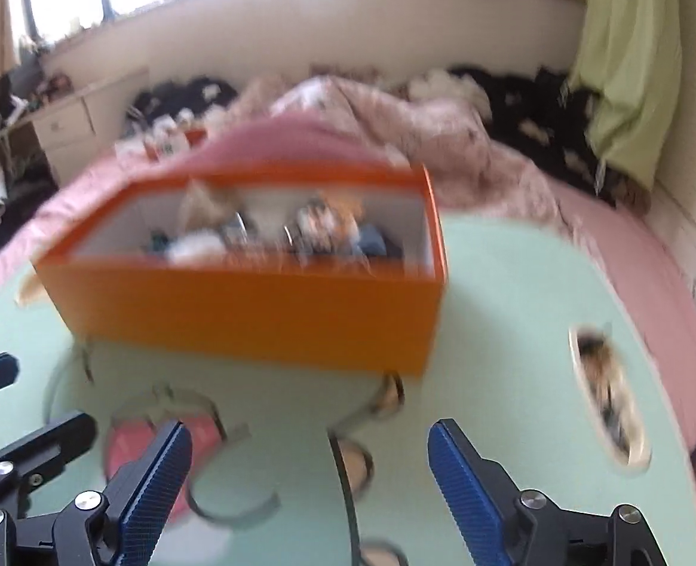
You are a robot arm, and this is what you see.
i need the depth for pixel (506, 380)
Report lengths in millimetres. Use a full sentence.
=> The scene depth at pixel (506, 380) is 175 millimetres.
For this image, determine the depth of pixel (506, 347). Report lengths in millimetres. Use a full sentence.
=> From the lens, pixel (506, 347) is about 193 millimetres away.
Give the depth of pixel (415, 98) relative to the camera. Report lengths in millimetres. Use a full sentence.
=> By my estimate, pixel (415, 98) is 1020 millimetres from the camera.
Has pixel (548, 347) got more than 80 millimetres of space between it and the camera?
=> yes
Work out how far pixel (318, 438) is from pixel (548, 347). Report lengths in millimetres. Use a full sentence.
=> From pixel (318, 438) to pixel (548, 347) it is 141 millimetres.
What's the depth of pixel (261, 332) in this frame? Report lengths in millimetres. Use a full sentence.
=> The distance between the lens and pixel (261, 332) is 171 millimetres.
